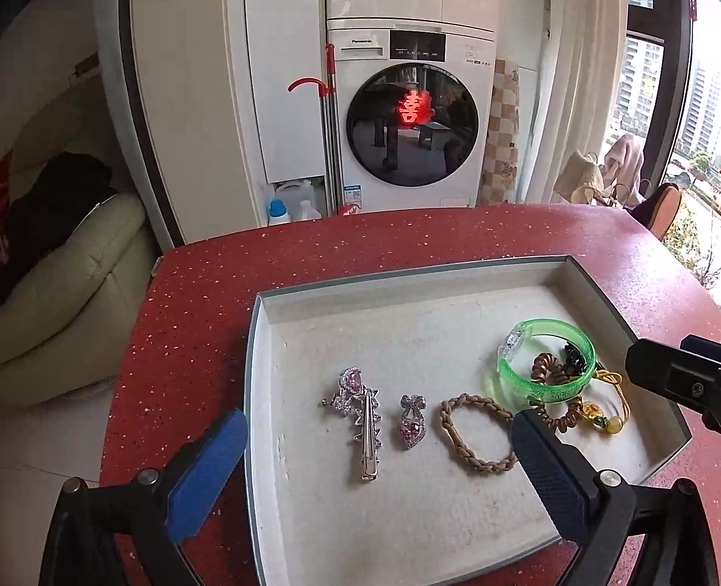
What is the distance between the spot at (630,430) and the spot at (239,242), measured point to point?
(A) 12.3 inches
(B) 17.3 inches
B
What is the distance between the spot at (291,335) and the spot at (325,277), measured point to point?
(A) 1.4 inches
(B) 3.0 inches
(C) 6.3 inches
B
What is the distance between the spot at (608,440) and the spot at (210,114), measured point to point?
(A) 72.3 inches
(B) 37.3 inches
B
